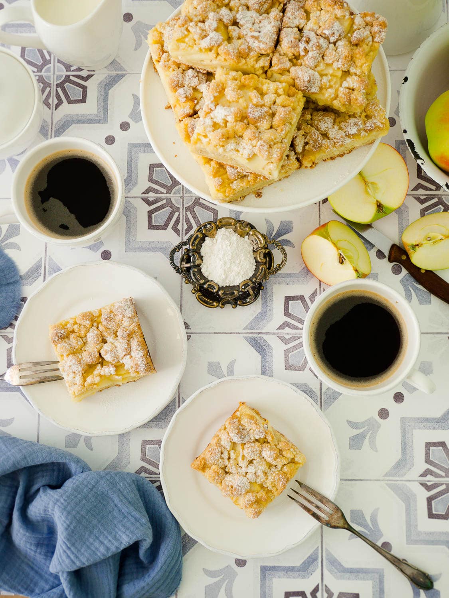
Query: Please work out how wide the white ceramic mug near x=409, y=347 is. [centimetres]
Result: 9.6 cm
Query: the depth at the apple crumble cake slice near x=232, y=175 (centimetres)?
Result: 57.6 cm
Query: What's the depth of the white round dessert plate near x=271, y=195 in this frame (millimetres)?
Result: 601 mm
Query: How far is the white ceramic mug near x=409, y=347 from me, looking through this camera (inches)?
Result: 26.0 in
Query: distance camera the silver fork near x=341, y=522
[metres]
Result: 0.670 m
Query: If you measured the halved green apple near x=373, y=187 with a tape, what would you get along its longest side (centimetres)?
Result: 7.5 cm
